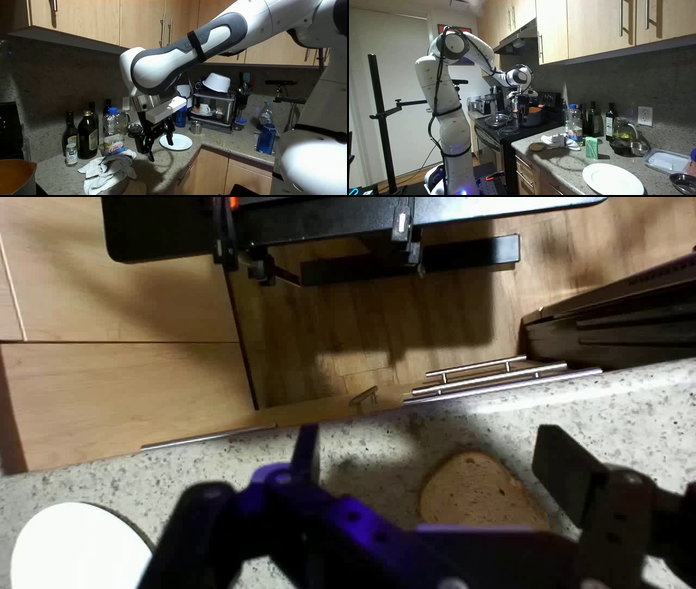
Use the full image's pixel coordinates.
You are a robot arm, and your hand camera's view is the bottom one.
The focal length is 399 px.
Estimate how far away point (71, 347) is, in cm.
69.3
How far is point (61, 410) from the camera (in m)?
0.652
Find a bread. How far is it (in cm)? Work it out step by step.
Location: (479, 490)
Endpoints: (421, 485), (529, 491)
Size in pixels = √((529 - 421)² + (491 - 485)²) = 108 px
True size ≈ 8.9 cm
Depth = focal length × true size / size in pixels = 399 × 8.9 / 108 = 32.9 cm
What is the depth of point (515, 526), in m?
0.338
